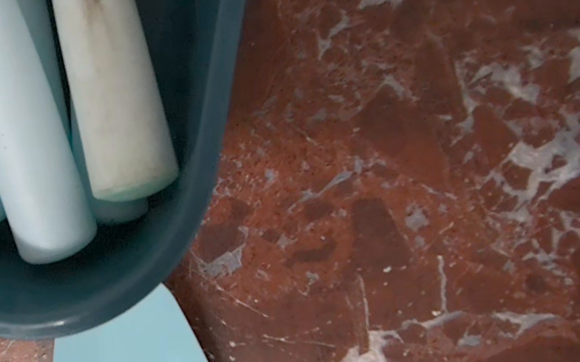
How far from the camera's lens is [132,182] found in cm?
12.7

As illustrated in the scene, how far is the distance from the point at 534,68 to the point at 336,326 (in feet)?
0.36

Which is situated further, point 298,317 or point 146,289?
point 298,317

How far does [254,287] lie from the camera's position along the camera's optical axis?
197 millimetres

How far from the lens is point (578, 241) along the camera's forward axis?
0.22m

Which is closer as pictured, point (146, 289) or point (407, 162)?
point (146, 289)

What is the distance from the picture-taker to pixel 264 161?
0.632 ft

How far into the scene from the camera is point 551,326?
0.731ft

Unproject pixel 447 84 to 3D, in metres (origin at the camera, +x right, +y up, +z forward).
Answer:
(0.051, 0.032, 0.205)

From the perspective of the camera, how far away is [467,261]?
21.3 centimetres

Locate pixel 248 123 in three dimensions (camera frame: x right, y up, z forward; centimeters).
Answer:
(-1.7, 2.0, 19.0)

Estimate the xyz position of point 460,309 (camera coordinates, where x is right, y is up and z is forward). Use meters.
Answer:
(0.058, -0.045, 0.215)

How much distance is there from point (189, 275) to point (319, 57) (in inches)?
3.52

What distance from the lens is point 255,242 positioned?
0.641ft

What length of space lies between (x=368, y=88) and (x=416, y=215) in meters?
0.05

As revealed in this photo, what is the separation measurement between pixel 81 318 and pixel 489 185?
0.15 meters

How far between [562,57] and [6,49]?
188 mm

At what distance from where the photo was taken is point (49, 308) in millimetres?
118

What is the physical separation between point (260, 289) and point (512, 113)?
0.347ft

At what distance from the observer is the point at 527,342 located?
0.727 ft
